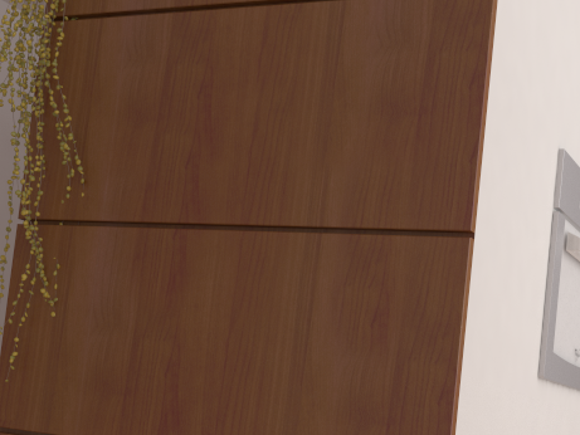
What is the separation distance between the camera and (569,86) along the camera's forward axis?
2299 mm

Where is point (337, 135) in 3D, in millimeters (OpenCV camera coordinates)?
(79, -136, 1879)

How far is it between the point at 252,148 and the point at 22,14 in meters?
0.55

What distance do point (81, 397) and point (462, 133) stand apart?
0.82 meters

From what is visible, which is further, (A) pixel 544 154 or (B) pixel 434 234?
(A) pixel 544 154

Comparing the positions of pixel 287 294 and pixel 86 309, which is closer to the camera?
pixel 287 294

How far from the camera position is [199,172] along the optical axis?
1.98m

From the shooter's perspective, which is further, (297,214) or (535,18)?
(535,18)

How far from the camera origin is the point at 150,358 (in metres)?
1.95

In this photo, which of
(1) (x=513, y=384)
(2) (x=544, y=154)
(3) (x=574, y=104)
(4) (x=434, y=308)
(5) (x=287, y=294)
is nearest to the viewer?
(4) (x=434, y=308)

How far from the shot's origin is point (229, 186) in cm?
195

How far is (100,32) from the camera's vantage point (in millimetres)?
2143

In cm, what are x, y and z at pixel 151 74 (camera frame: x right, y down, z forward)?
(-25, -26, 207)

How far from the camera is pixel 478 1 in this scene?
5.97ft

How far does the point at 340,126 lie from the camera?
188cm

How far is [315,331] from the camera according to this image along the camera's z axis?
5.99ft

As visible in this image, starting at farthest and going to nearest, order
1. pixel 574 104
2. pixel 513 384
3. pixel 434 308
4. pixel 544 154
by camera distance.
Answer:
pixel 574 104 → pixel 544 154 → pixel 513 384 → pixel 434 308

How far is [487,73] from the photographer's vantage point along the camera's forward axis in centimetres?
179

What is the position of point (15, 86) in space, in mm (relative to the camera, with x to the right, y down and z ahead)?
(-1201, -572, 4929)

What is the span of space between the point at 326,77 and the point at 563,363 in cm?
84

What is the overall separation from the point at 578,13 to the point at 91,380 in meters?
1.23

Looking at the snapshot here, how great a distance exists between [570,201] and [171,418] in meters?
0.95

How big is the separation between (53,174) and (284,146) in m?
0.49
